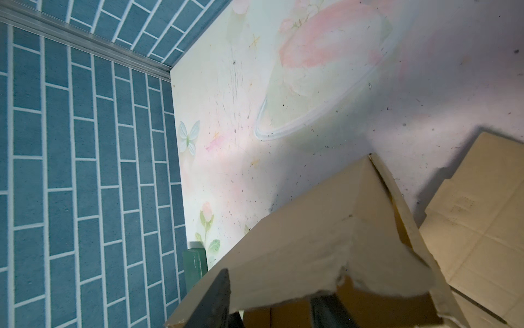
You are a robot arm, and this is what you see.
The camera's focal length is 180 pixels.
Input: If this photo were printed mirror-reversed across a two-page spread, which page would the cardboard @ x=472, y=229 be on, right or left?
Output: Left
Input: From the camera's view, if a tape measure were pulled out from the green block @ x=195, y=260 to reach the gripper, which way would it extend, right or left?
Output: Right
